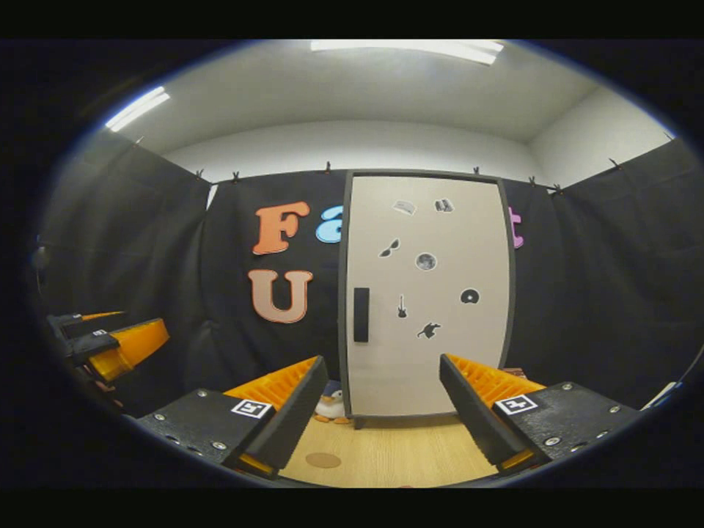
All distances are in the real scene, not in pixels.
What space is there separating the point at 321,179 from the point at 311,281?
634mm

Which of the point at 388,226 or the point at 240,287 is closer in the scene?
the point at 388,226

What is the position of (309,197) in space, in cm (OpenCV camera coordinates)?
(-23.5, -40.2, 112.0)

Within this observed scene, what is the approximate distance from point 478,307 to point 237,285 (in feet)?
3.62

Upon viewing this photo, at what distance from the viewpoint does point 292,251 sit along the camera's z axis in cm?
107.1

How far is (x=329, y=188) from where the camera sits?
3.698 feet

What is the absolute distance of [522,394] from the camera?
0.06m

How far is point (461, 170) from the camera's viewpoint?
1.29 metres

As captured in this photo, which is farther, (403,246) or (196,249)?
(196,249)

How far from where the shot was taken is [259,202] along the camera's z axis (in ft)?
3.71

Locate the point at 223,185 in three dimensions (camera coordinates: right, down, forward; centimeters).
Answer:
(-77.5, -53.7, 104.2)

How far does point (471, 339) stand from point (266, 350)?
1001 mm

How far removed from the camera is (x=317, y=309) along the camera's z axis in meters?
1.02

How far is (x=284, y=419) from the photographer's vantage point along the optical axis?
67 mm

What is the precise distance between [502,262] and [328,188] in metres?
0.96

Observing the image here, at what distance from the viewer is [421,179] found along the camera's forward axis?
19.57 inches
